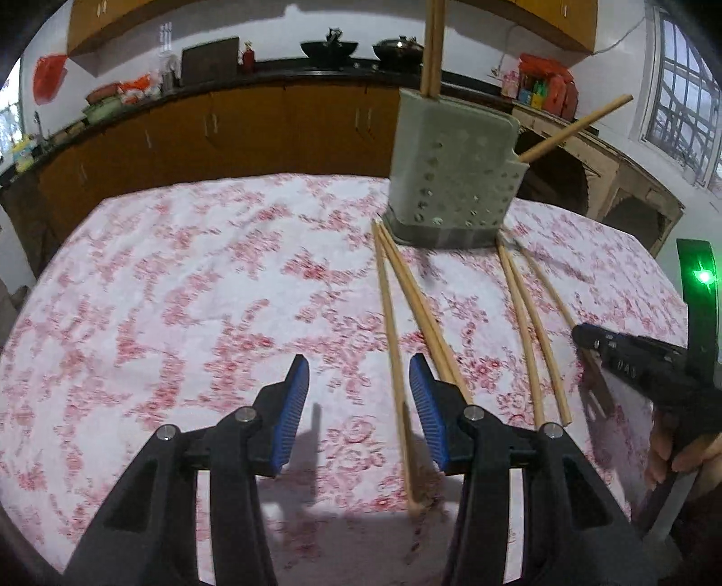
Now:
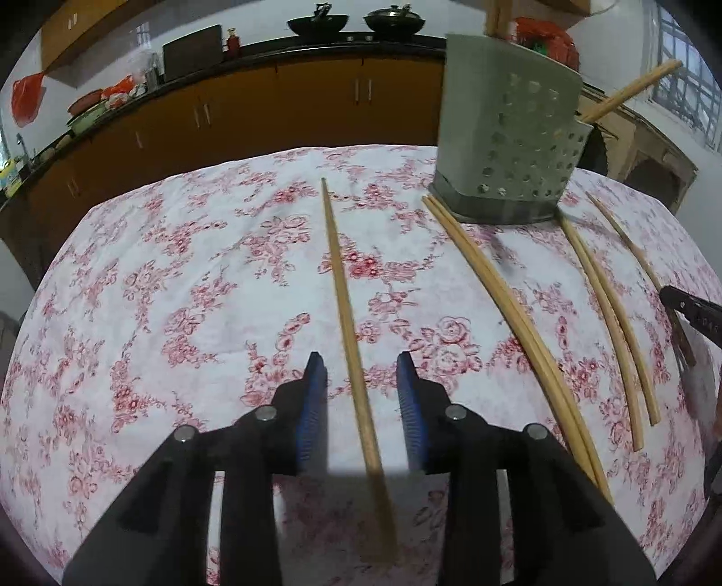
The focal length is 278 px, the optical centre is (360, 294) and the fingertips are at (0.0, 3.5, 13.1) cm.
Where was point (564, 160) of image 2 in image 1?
[498, 195]
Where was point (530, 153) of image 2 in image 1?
[462, 190]
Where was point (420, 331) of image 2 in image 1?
[343, 318]
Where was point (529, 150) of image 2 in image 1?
[461, 187]
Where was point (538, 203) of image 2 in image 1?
[472, 232]
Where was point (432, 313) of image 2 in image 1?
[356, 308]
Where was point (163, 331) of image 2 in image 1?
[164, 302]
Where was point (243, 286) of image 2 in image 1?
[226, 278]
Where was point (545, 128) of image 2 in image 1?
[475, 169]
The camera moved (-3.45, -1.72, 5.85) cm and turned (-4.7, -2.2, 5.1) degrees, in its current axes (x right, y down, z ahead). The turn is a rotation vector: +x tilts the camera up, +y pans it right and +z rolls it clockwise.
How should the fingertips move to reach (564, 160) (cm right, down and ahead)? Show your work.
Match in image 1: (498, 195)
Lens distortion: too large to triangulate
Depth by eye ≈ 16.1 cm
Right of the camera ≈ 16.8 cm
Down from the camera ≈ -11.0 cm
From the fingertips = (right, down, depth) - fingertips = (16.8, -11.0, 16.1) - (0.0, 3.5, 13.1) = (16.8, -14.5, 3.0) cm
Between the fingers? no
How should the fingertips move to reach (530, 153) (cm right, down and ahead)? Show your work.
Match in image 1: (462, 190)
Lens distortion: too large to triangulate
Depth by eye ≈ 15.4 cm
Right of the camera ≈ 12.3 cm
Down from the camera ≈ -10.2 cm
From the fingertips = (right, down, depth) - fingertips = (12.3, -10.2, 15.4) - (0.0, 3.5, 13.1) = (12.3, -13.7, 2.3) cm
Between the fingers? no
